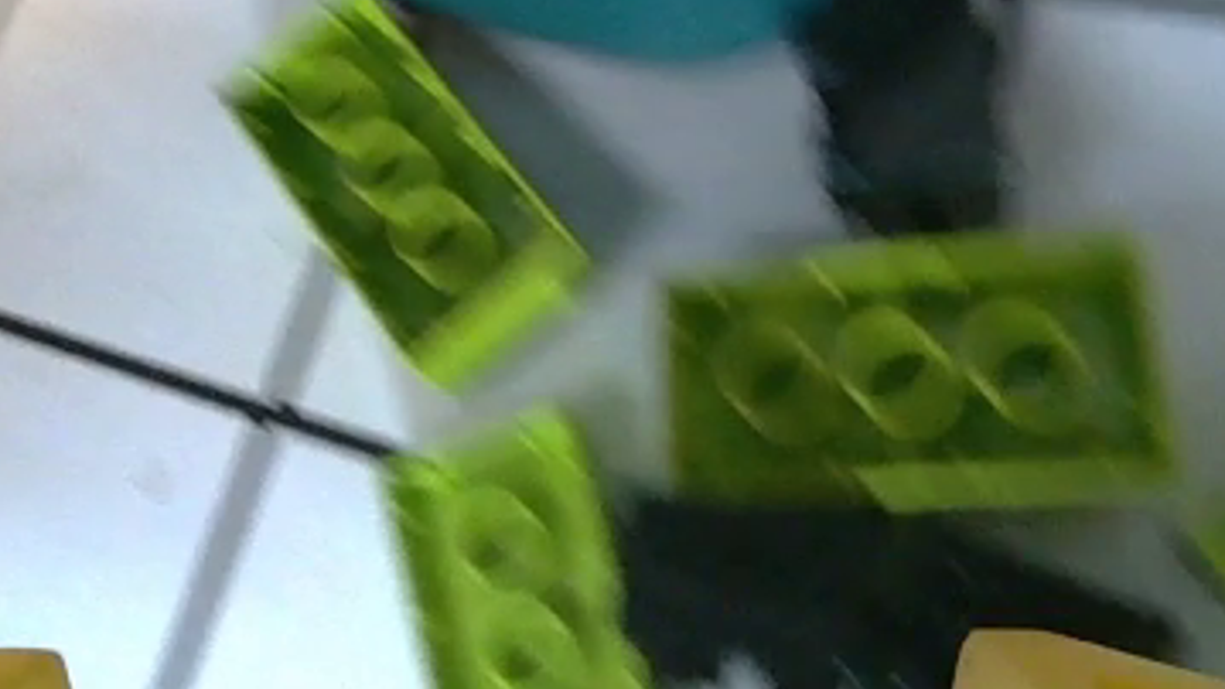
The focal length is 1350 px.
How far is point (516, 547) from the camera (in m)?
0.20
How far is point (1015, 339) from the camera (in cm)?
17.4
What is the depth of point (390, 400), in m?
0.23
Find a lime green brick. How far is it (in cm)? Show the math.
Position in the image: (974, 366)
Edges: (674, 382), (1158, 366)
Apparent size = √((1158 - 674)² + (382 - 366)²) = 484 px
Actual size ≈ 6.1 cm
Distance = focal length · actual size / apparent size = 1350 · 6.1 / 484 = 17.0 cm
